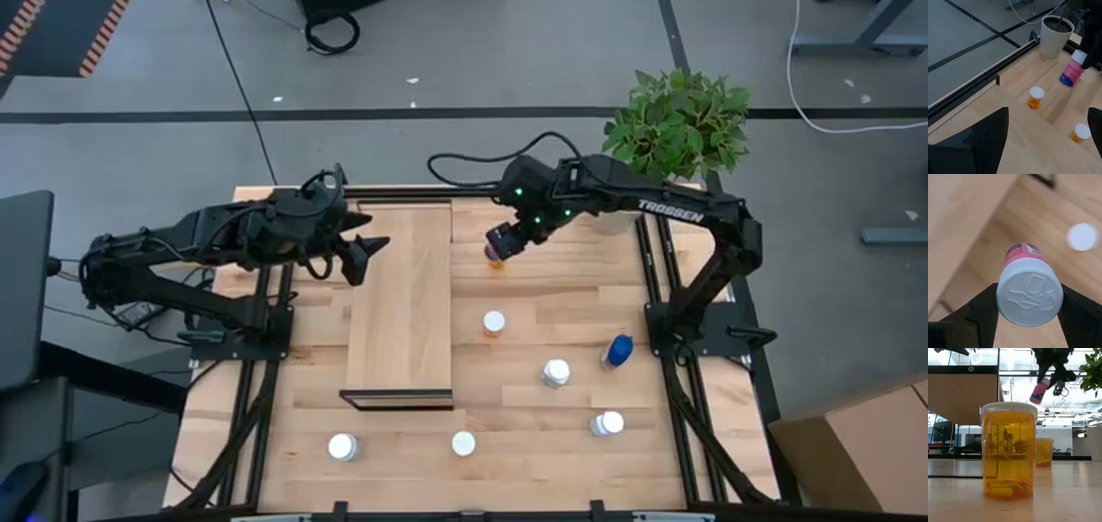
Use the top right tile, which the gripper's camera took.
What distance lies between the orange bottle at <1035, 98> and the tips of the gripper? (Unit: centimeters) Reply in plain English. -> The separation between the fingertips and the orange bottle at <1035, 98> measures 36.1cm.
